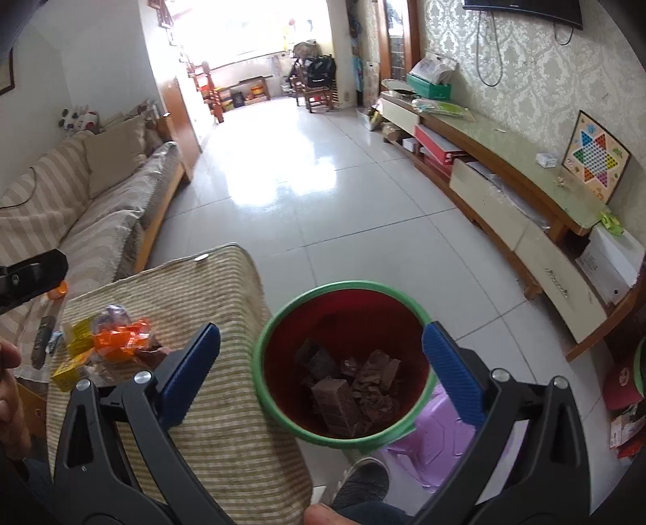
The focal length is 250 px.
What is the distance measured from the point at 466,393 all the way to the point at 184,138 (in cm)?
230.5

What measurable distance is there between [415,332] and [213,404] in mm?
292

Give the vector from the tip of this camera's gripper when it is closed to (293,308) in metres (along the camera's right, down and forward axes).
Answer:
(-0.044, 0.047, 0.238)

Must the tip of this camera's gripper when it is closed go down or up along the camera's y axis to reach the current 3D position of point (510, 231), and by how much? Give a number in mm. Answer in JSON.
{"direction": "up", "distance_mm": 121}

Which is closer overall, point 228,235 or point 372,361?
point 372,361

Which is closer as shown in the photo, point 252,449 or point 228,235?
point 252,449

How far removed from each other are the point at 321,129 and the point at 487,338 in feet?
6.842

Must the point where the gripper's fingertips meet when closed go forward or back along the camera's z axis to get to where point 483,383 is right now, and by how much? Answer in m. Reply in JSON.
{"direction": "back", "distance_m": 0.070}

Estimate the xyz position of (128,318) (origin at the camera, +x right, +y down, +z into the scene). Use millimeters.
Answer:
(-341, 115, 329)

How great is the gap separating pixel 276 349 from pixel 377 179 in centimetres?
122.7

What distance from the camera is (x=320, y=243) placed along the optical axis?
1064 mm

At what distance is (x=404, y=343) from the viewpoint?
368 millimetres

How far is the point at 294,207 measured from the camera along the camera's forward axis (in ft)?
4.155

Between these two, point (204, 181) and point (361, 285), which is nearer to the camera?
point (361, 285)

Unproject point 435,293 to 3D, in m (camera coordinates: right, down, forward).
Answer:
(0.407, 0.144, 0.818)

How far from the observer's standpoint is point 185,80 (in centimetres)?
181.9

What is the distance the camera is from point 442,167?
1136 mm

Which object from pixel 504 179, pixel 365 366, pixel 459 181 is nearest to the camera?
pixel 365 366

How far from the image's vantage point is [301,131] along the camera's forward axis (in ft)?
6.997

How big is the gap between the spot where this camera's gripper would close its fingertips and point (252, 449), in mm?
212

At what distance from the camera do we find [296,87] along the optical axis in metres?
2.805

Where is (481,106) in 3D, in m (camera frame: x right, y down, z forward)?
(0.936, -0.859, 1.045)

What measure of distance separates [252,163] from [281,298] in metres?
1.267

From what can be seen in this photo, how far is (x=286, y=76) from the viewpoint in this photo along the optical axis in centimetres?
355.7

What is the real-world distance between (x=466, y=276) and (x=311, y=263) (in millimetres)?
621

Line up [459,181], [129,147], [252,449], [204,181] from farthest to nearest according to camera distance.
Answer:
[204,181], [129,147], [459,181], [252,449]

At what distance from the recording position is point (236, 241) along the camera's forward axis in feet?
3.741
